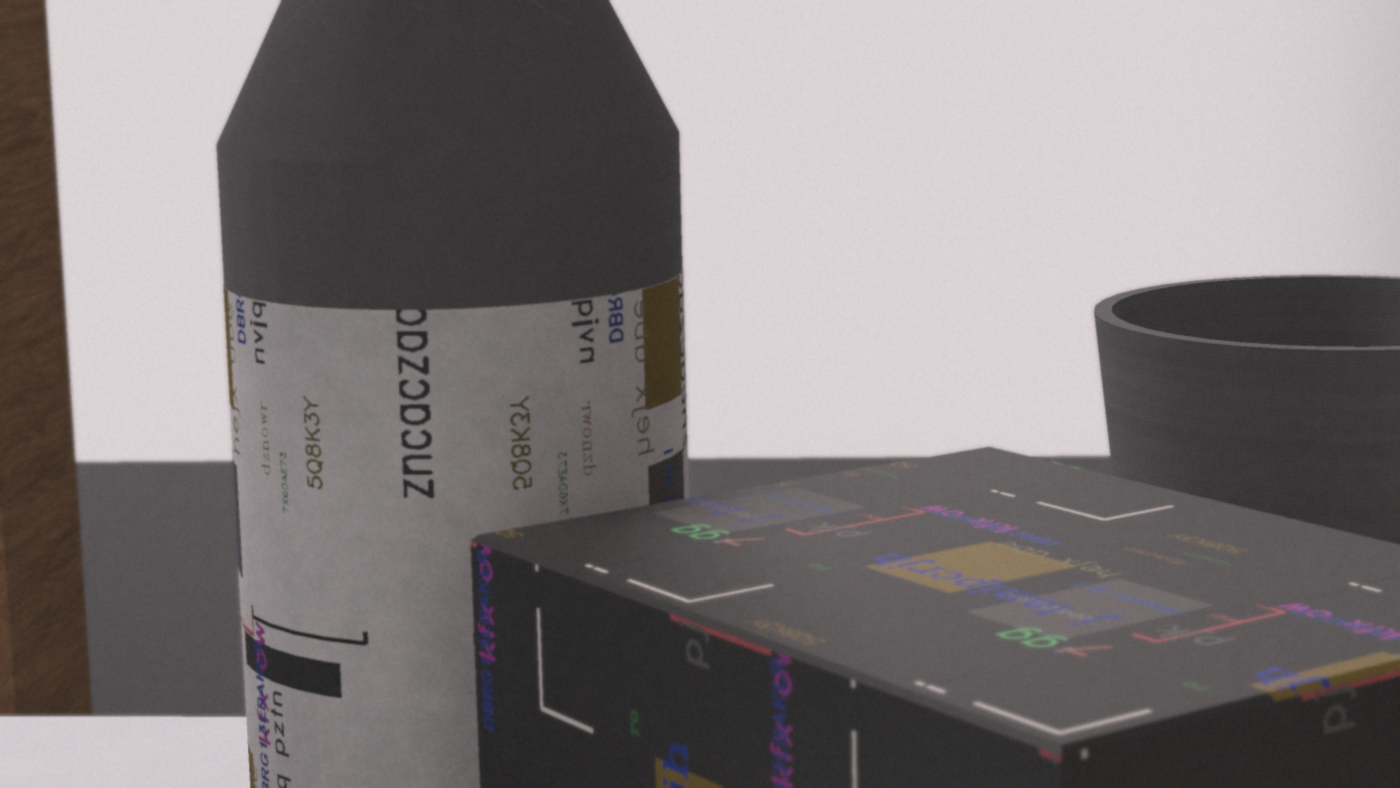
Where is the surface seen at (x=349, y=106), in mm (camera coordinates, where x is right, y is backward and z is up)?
(-47, -386, 39)

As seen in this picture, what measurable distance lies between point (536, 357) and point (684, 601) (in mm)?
67

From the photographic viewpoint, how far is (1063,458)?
4893 millimetres

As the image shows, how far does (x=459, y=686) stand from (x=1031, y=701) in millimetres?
124

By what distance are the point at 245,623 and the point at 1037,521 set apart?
4.76 inches

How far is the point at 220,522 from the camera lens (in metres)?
4.561

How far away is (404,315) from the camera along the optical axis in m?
0.386

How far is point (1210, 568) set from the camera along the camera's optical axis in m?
0.343

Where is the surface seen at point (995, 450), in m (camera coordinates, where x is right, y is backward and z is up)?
(0.043, -0.413, -0.008)

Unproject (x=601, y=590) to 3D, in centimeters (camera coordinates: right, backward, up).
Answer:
(-1.2, -34.3, -2.4)

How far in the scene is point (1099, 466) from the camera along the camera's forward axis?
4823 mm

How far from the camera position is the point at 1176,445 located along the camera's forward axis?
458 mm

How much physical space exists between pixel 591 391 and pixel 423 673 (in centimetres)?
4.5

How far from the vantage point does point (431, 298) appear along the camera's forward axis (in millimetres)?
385

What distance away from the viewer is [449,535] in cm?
39.1

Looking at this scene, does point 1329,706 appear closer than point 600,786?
Yes

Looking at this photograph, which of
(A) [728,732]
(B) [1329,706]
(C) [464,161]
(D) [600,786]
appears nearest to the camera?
(B) [1329,706]

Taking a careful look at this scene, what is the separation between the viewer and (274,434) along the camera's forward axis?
399 millimetres

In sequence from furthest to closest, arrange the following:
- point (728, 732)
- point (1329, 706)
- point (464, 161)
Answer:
point (464, 161) > point (728, 732) > point (1329, 706)

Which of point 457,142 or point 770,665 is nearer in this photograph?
point 770,665

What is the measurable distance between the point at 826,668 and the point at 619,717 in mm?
45

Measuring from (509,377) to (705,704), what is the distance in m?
0.077

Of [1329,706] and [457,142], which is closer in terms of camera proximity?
[1329,706]
